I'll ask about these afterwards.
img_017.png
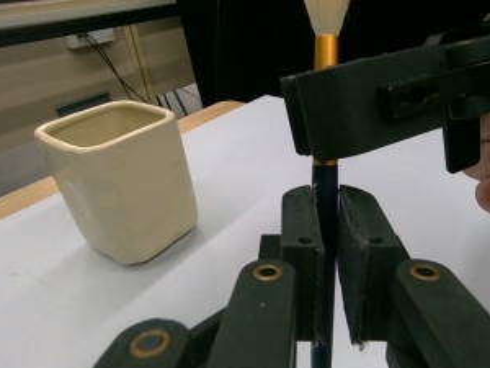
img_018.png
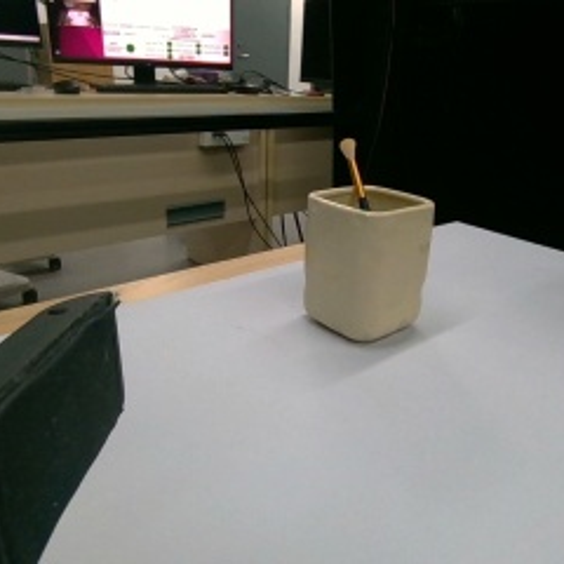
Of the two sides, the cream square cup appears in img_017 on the left.
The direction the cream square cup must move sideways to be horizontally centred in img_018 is left.
